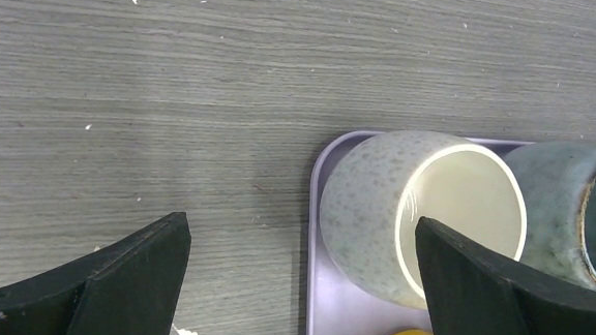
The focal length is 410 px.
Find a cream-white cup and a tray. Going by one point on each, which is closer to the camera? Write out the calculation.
Cream-white cup: at (400, 177), depth ≈ 18.0 cm
Tray: at (350, 322), depth ≈ 26.3 cm
Comparison: 18.0 < 26.3
Answer: cream-white cup
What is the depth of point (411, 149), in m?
0.189
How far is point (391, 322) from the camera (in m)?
0.274
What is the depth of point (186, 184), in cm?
22.8
